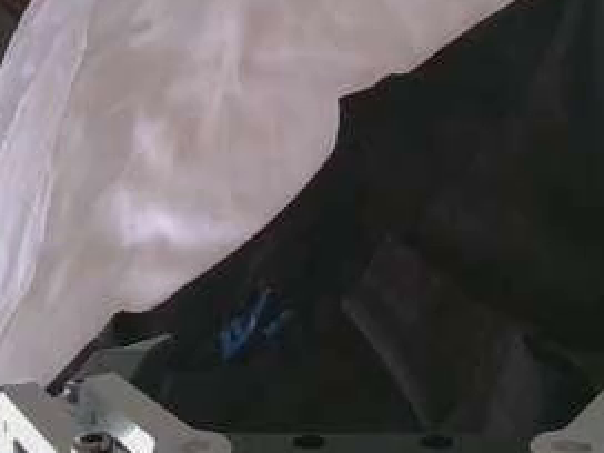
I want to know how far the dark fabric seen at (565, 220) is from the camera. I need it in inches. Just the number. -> 10.8
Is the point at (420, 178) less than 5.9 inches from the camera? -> No
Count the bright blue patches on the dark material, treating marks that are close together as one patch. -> One blue patch
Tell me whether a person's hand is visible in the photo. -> No, there is no hand visible in the photo.
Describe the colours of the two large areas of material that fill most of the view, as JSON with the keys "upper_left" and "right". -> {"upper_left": "pale pinkish white", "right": "black"}
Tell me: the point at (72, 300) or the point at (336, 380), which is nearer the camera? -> point at (336, 380)
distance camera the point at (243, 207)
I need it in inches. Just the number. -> 17.0
